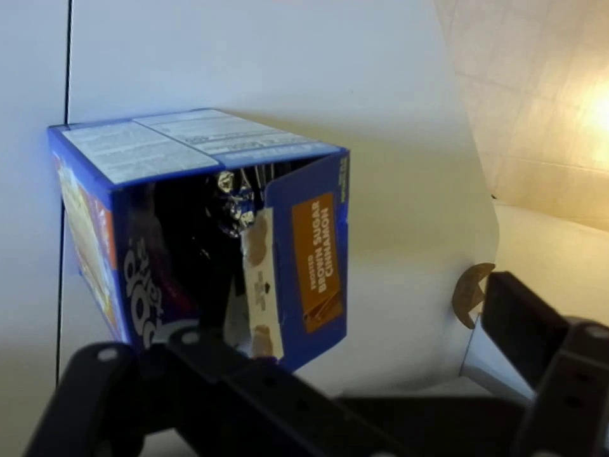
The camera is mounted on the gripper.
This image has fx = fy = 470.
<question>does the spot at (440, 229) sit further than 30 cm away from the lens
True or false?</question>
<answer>true</answer>
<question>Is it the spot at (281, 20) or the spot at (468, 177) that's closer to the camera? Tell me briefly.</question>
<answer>The spot at (281, 20) is closer.</answer>
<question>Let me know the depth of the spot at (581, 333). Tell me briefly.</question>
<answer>12.0 cm or so.</answer>
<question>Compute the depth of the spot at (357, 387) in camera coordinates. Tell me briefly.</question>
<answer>46.6 cm, roughly.</answer>
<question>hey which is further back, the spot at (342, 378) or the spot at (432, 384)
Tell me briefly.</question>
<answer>It's the spot at (432, 384).</answer>
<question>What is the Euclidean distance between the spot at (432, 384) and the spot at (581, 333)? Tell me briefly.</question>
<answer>It comes to 45.8 cm.</answer>
